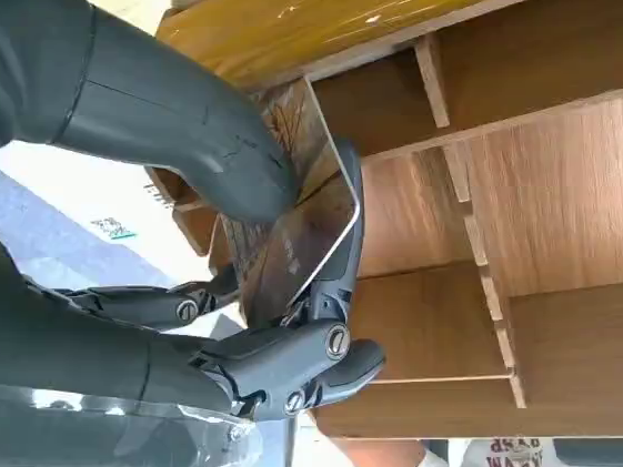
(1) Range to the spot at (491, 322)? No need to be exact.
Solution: approximately 220mm
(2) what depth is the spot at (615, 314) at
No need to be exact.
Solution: approximately 227mm
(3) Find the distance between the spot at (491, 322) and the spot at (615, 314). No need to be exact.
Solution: approximately 61mm
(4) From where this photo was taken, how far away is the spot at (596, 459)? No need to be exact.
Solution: approximately 360mm
